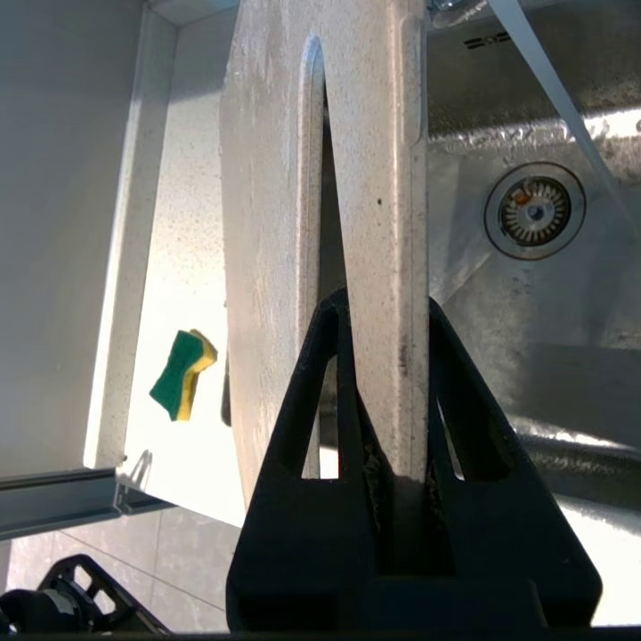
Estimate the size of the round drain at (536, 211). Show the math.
Physical span ~ 11.5 cm
Edges: (485, 211), (583, 211)
Apparent span = 583 - 485 = 98 px
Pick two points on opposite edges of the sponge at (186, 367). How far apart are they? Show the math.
Physical span ~ 10.2 cm
Edges: (167, 410), (202, 334)
Apparent span = sqrt((202 - 167)**2 + (410 - 334)**2) = 84 px
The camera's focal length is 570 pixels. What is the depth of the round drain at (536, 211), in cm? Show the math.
Distance = focal length * physical span / apparent span = 570 * 11.5 / 98 = 66.9 cm
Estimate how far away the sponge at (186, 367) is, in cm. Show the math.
Distance = focal length * physical span / apparent span = 570 * 10.2 / 84 = 69.2 cm
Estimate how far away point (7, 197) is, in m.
0.622
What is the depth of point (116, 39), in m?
0.729
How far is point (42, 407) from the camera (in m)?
0.662
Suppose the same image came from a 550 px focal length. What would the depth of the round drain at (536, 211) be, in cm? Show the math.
Distance = focal length * physical span / apparent span = 550 * 11.5 / 98 = 64.5 cm
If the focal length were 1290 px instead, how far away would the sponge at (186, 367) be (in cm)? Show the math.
Distance = focal length * physical span / apparent span = 1290 * 10.2 / 84 = 156.6 cm
